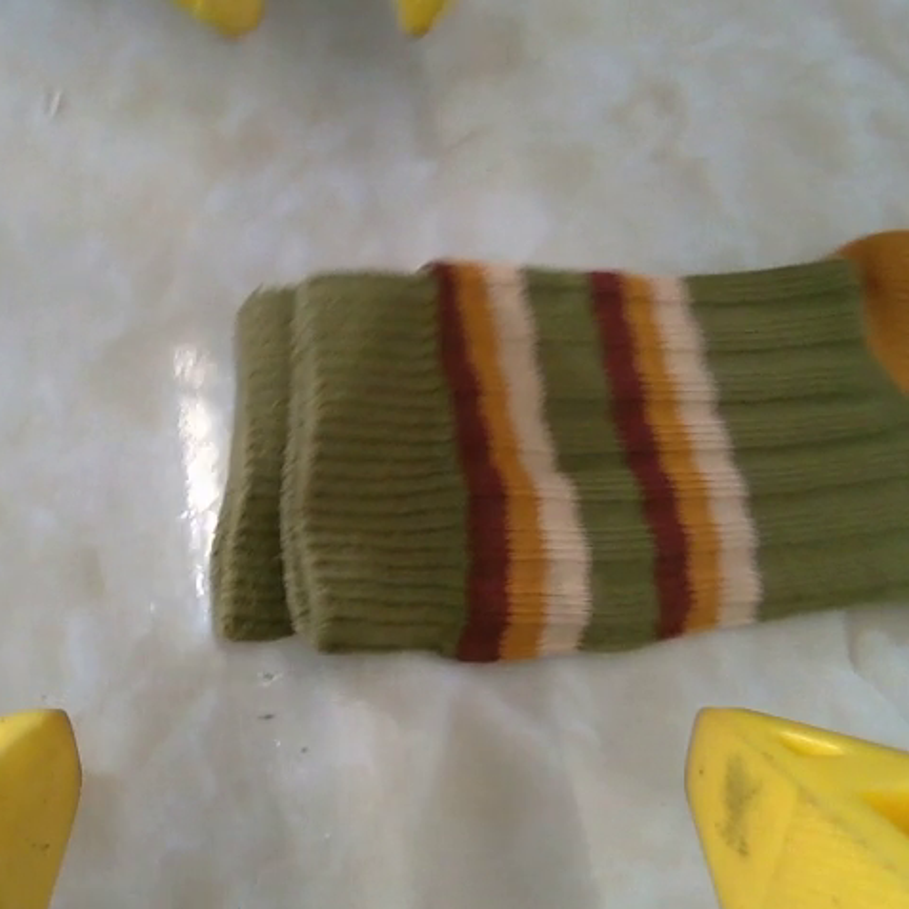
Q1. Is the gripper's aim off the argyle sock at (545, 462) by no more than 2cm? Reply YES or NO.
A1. NO

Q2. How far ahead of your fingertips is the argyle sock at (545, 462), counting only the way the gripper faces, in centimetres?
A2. approx. 8.4cm

